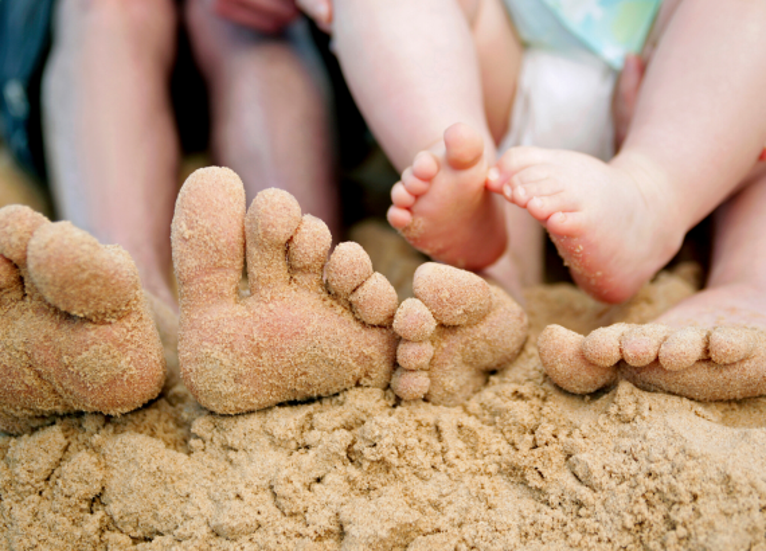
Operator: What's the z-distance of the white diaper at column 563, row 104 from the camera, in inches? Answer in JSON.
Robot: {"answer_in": 24.2}
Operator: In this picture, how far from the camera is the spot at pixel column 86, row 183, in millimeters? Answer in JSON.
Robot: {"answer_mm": 571}
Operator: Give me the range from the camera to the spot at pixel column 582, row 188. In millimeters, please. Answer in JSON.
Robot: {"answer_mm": 449}
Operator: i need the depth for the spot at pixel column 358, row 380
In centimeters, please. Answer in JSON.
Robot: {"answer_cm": 44.8}
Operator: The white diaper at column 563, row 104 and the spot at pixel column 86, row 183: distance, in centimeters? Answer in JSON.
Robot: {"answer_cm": 32.6}
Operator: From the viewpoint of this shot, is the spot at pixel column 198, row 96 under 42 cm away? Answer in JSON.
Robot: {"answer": false}
